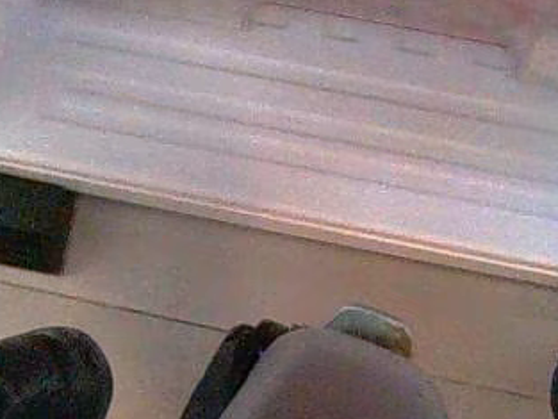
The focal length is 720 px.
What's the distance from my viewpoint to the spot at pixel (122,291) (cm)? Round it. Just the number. 55
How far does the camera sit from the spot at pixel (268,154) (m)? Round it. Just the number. 0.47
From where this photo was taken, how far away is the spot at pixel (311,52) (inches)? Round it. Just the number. 18
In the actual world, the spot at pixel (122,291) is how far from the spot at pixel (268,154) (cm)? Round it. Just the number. 17
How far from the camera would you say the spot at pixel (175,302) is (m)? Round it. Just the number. 0.54
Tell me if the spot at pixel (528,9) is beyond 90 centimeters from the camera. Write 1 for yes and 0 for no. 0
